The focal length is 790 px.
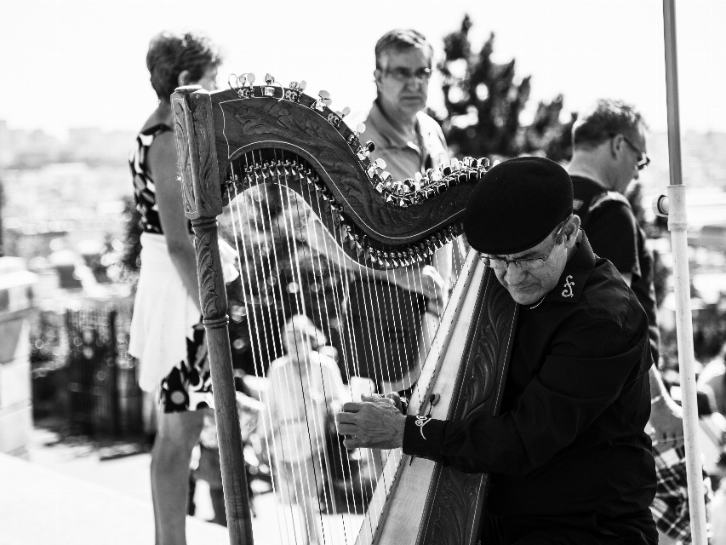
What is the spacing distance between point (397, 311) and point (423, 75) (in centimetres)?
107

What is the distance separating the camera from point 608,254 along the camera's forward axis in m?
2.64

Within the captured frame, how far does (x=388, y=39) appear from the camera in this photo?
2981 mm

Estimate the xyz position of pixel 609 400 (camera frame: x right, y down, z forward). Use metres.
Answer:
(0.51, 0.27, 1.64)

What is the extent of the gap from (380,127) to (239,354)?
3.00m

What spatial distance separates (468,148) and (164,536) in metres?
9.61

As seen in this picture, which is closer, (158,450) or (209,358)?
(209,358)

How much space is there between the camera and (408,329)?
2323 mm

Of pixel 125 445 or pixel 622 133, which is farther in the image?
pixel 125 445

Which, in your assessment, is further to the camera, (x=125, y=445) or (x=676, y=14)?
(x=125, y=445)

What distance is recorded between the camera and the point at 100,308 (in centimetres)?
1212

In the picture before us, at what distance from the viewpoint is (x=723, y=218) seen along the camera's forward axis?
23902 millimetres

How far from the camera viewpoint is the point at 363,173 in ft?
5.77

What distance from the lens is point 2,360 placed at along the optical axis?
218 inches

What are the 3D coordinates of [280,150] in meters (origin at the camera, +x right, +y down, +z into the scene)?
(-0.16, -0.24, 1.56)

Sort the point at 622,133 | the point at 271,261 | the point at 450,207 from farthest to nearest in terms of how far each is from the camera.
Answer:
1. the point at 622,133
2. the point at 450,207
3. the point at 271,261

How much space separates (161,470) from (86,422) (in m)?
9.56

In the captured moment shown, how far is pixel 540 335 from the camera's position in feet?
5.67

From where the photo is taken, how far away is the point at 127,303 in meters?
12.1

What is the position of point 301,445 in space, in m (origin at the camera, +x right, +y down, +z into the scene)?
(-0.17, 0.47, 2.14)

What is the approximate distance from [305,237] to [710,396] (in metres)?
4.48

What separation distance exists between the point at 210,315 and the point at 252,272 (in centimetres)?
69

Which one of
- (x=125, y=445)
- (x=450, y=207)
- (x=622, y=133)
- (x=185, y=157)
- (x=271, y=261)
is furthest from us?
(x=125, y=445)
